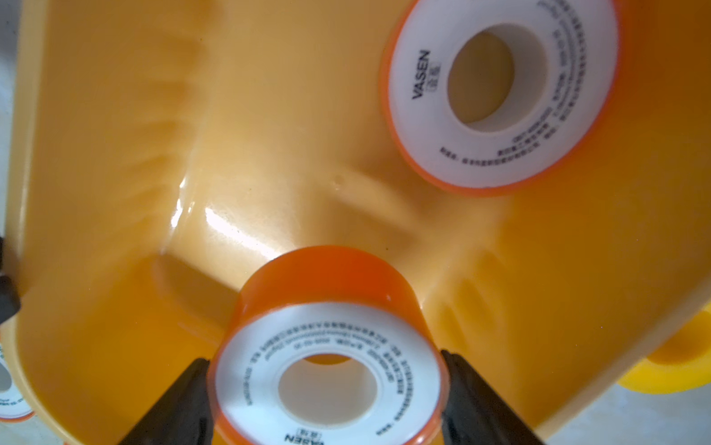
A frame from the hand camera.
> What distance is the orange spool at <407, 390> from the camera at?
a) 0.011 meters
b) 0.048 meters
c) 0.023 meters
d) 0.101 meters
d
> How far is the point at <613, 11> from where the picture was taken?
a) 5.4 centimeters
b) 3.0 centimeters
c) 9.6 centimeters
c
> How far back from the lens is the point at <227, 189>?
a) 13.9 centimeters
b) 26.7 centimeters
a
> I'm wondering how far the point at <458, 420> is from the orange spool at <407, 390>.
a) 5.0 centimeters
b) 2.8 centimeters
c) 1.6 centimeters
c
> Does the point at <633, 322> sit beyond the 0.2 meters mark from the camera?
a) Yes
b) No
b
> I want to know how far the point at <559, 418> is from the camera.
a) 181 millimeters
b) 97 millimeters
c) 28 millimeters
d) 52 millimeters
b
